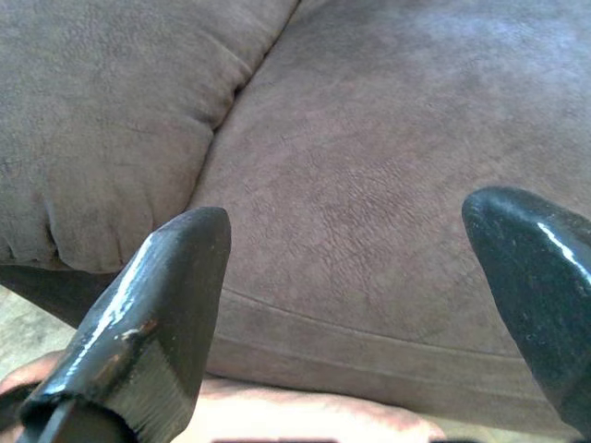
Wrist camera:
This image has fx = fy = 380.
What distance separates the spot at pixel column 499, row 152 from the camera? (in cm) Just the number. 24.7
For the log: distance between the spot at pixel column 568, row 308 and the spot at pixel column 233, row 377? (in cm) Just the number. 29.8
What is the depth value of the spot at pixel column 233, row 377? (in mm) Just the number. 317
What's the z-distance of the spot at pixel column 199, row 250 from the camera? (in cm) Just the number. 7.5
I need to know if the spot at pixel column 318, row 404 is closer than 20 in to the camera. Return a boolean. True
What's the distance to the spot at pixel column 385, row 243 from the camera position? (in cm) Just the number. 24.0
